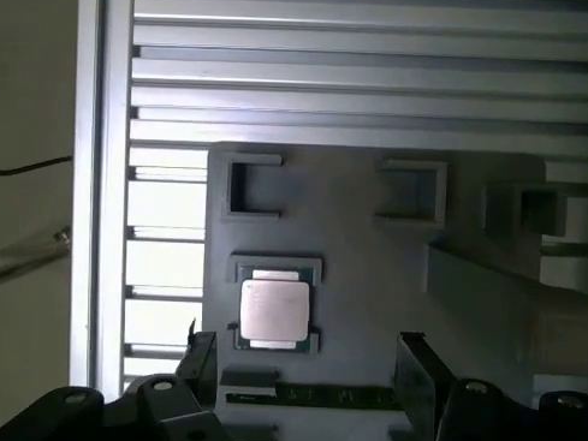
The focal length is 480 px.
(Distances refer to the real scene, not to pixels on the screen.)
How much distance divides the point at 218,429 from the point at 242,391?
210 mm

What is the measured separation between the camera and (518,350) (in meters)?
0.179

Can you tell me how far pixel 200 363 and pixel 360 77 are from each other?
23.1 centimetres

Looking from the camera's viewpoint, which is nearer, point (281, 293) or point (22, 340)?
point (281, 293)

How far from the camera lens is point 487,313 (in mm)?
214

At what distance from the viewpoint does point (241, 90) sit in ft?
1.001

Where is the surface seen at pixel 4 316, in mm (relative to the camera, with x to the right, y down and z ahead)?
(-707, 235, 1127)

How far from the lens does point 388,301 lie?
0.313 m

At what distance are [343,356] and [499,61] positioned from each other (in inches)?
8.53

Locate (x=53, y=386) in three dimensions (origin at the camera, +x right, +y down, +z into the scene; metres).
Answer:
(-0.589, 0.407, 1.144)

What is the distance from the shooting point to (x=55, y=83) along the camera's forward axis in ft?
3.578

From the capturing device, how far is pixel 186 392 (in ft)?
0.356

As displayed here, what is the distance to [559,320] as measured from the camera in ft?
0.571

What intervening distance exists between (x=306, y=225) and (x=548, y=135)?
169 millimetres

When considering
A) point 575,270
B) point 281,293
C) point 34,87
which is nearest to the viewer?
point 281,293

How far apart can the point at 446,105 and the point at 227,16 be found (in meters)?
0.153

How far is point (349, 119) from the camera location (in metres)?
0.309

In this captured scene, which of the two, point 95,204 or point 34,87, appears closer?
point 95,204

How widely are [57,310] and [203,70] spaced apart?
1022mm

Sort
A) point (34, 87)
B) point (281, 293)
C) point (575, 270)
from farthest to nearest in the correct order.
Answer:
point (34, 87) > point (575, 270) > point (281, 293)

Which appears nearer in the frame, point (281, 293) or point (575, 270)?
point (281, 293)

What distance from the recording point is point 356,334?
314 millimetres

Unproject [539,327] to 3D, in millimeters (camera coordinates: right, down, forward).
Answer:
(87, 38, 175)
